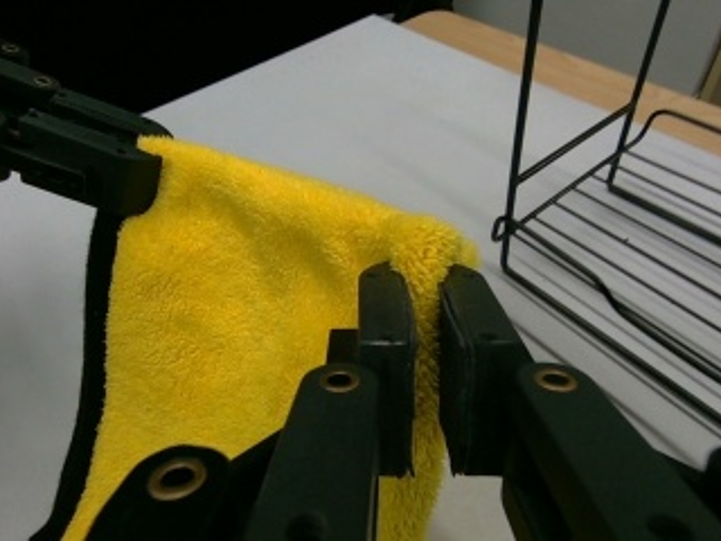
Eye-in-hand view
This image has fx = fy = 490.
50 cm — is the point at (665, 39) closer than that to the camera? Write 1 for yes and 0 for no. 0
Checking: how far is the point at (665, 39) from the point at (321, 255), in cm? Close to 150.4 cm.
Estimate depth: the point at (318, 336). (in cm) The depth is 13.6 cm.
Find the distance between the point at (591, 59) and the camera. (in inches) About 56.1 in from the camera.
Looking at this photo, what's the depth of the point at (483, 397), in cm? Depth: 7.5 cm.
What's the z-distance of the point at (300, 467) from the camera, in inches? Its depth is about 2.1 in.
